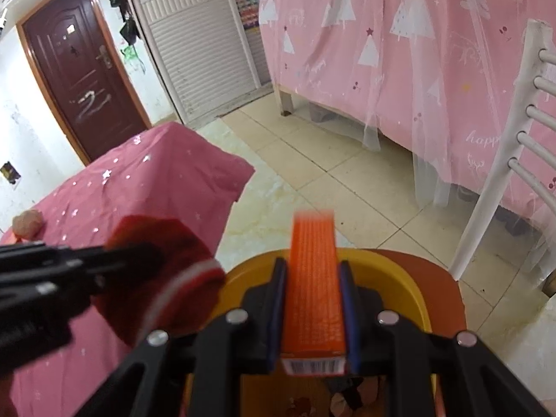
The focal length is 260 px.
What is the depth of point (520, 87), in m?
0.196
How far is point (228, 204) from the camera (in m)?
0.342
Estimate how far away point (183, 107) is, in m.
1.863
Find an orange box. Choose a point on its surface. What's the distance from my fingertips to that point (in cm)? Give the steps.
Where the fingertips would meet: at (313, 279), depth ≈ 12.9 cm
Orange box: at (312, 344), depth ≈ 7.9 cm
Forward = object depth − fingertip depth = 7.9 − 12.9 = -5.0 cm
Right of the fingertips ≈ -0.1 cm
Down from the fingertips ≈ 0.9 cm
Distance = √(forward² + right² + down²) = √((-5.0)² + (-0.1)² + 0.9²) = 5.1 cm
